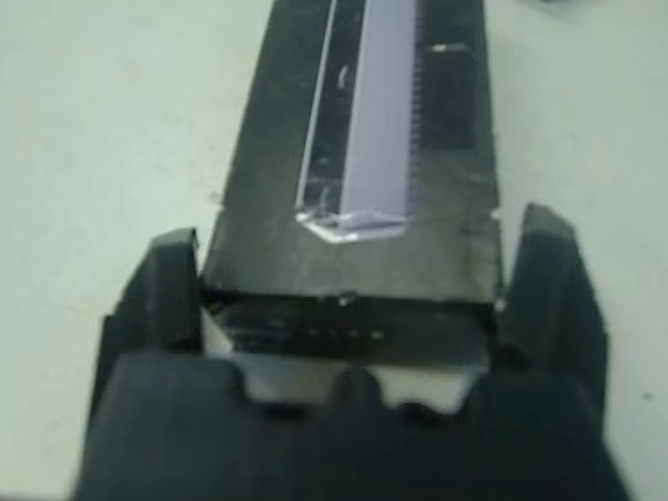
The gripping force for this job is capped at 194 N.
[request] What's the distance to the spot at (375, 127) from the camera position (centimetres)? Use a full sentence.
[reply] The range from the camera to the spot at (375, 127) is 10.8 cm.
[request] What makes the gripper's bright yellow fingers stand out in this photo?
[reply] The gripper's fingers aren't bright yellow; they are black.
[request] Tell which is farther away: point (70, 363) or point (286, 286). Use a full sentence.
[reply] Checking point (70, 363) against point (286, 286), the farther from the camera turns out to be point (70, 363).
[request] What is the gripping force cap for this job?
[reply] 194 N
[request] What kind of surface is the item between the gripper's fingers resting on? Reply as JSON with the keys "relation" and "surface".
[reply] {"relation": "on", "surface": "white surface"}
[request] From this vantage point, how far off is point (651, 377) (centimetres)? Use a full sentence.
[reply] Measured from the camera, point (651, 377) is 11.4 cm away.
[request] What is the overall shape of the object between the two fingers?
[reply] It is a long rectangular box shape.
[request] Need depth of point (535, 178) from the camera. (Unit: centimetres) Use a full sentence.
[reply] From the lens, point (535, 178) is about 14.3 cm away.
